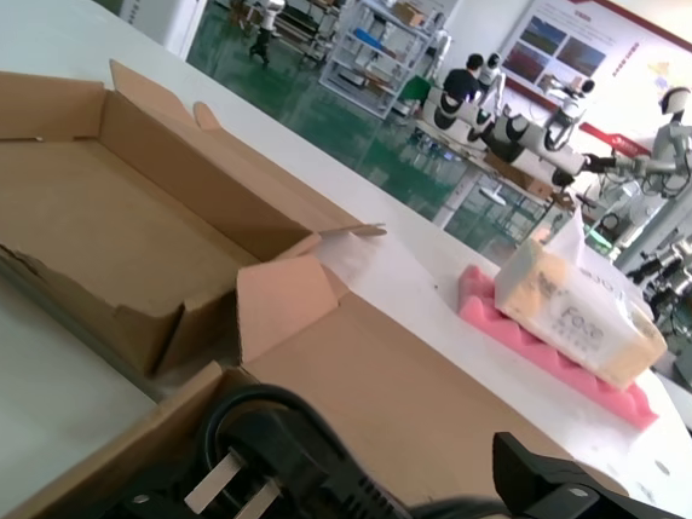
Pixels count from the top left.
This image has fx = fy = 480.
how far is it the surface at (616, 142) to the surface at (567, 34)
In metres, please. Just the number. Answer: 1.5
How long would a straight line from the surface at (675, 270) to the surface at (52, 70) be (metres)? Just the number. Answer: 2.4
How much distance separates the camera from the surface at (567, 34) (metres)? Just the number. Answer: 5.8
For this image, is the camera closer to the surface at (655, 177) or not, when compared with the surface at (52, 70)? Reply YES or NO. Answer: NO
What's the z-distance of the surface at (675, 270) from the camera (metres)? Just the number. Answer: 2.1
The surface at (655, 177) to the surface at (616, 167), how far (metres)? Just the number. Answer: 0.2
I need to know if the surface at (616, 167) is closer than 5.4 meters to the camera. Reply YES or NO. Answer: YES
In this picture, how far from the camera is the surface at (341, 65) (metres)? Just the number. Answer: 6.0
